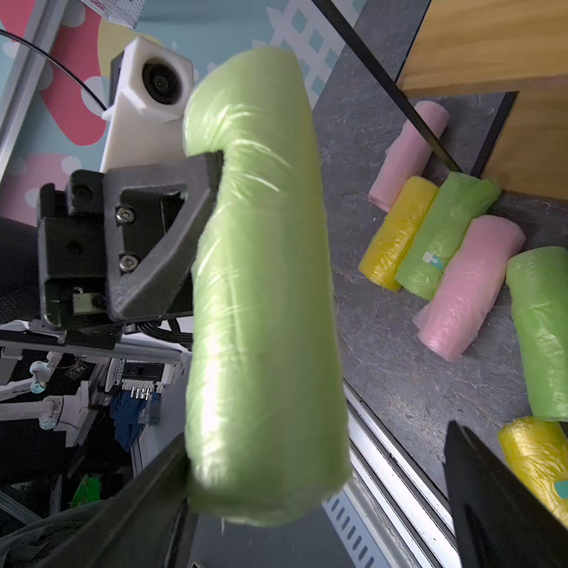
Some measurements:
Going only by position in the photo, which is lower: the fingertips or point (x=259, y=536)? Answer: point (x=259, y=536)
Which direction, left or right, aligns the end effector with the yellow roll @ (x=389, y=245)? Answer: right
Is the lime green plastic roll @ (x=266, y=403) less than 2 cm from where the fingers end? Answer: no
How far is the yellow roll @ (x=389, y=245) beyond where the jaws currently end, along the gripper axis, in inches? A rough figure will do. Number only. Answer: 12
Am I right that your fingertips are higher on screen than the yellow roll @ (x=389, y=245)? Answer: no
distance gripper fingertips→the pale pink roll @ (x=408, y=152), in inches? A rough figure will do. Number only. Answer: 16
